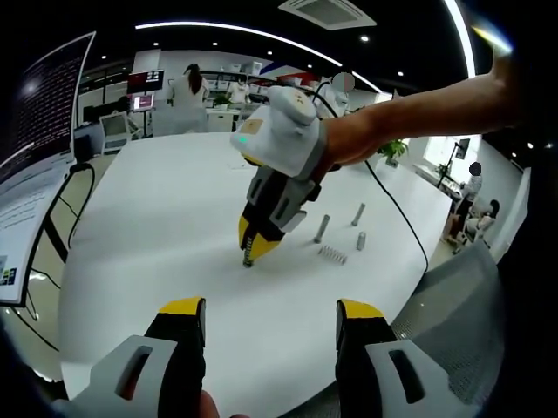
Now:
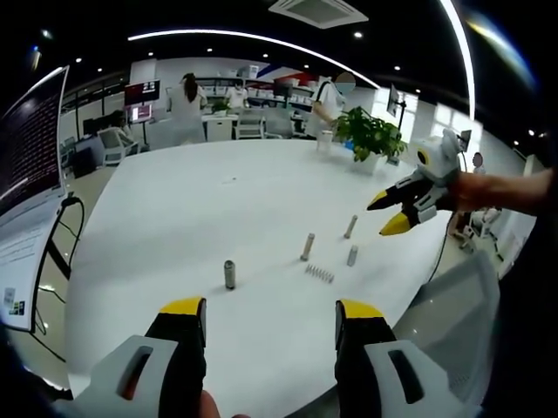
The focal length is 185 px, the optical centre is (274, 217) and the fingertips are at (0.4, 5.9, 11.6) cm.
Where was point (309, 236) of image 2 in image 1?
[325, 217]
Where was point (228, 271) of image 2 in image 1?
[248, 245]
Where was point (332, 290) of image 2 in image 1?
[344, 271]
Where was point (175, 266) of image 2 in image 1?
[183, 244]
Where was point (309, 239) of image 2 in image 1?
[325, 221]
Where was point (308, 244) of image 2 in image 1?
[322, 225]
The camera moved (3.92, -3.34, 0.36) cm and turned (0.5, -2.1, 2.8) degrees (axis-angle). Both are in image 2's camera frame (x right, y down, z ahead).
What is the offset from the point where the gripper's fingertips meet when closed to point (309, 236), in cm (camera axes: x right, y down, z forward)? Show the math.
Same point in image 1: (325, 217)
Lens distortion: small
Without the rotation = (325, 217) rotated by (-0.5, 2.1, -2.8) degrees = (332, 216)
Disparity in x = 332 - 309 = 23 px
Pixels from centre = 332 - 274 = 58 px
Depth = (focal length × move right - pixels from centre × move ahead) / disparity = (185 × 3.92 - 58 × 0.36) / 23 = (725.2 - 20.88) / 23 = 704.32 / 23 = 30.6 cm
Right of the camera = (x - centre x) × depth / focal length = (309 - 274) × 30.6 / 185 = 5.8 cm
Down from the camera = (y - centre y) × depth / focal length = (236 - 217) × 30.6 / 185 = 3.1 cm
From the fingertips = (right, down, depth) - fingertips = (5.8, 3.1, 30.6) - (0.4, 5.9, 11.6) = (5.4, -2.8, 19.0) cm
Would the fingertips close on that exact spot? no
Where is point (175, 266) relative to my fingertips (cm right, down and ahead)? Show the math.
Same point in image 1: (183, 244)
Lens distortion: too large to triangulate
Depth by eye ≈ 28.2 cm
Right of the camera ≈ -17.3 cm
Down from the camera ≈ 8.7 cm
From the fingertips = (right, down, depth) - fingertips = (-17.3, 8.7, 28.2) - (0.4, 5.9, 11.6) = (-17.7, 2.8, 16.6) cm
Would the fingertips close on that exact spot? no
